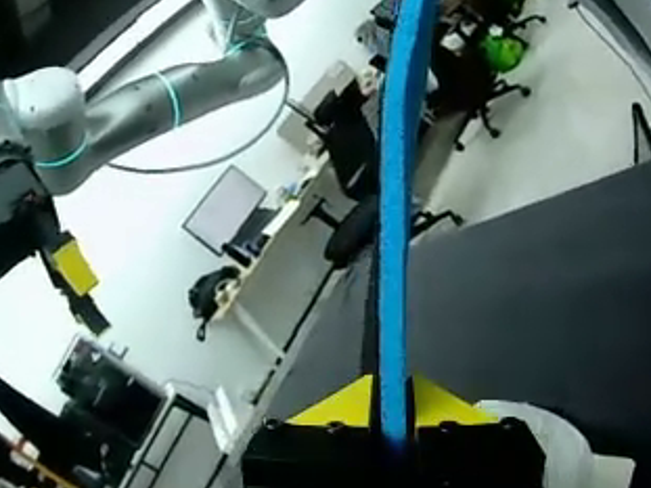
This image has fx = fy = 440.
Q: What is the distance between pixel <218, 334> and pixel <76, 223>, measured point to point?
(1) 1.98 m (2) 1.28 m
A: 2
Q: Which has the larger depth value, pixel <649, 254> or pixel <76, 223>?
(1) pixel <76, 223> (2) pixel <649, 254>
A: 1
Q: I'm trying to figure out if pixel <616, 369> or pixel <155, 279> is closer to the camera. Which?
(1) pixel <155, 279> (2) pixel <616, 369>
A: 2
